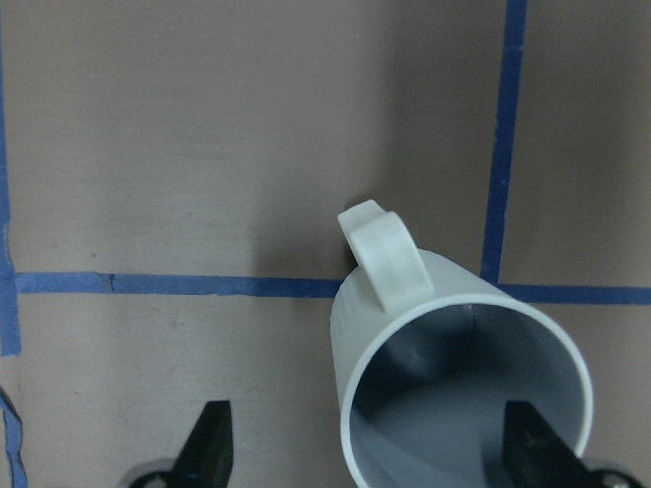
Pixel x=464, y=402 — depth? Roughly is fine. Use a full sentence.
Pixel x=464, y=402 has a depth from the camera of 22 cm.
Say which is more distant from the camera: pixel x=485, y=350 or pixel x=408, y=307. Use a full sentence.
Between pixel x=485, y=350 and pixel x=408, y=307, the one lying at greater depth is pixel x=485, y=350.
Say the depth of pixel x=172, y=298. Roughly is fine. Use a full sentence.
In camera coordinates, pixel x=172, y=298 has a depth of 23 cm.
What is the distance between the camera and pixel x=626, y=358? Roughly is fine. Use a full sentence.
The range from the camera to pixel x=626, y=358 is 26 cm.
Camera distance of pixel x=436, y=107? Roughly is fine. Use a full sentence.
Pixel x=436, y=107 is at a depth of 23 cm.
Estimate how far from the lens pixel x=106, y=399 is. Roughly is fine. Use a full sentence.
The camera's distance to pixel x=106, y=399 comes out to 24 cm.
